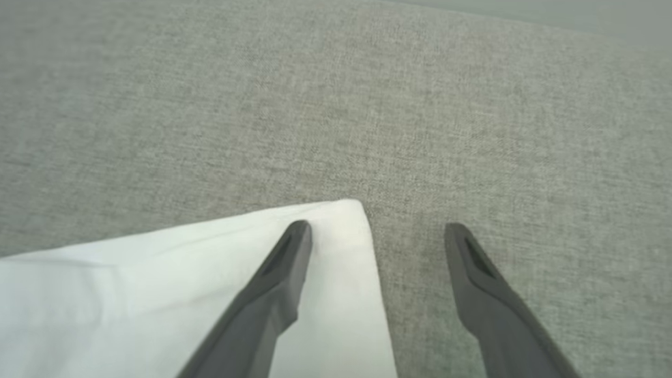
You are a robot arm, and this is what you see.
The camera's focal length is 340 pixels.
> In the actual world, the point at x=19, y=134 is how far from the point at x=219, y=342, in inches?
4.7 inches
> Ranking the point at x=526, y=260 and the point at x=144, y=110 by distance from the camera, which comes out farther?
The point at x=144, y=110
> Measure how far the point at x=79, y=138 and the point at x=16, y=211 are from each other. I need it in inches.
1.2 inches
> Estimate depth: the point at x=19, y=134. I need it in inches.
4.9 inches
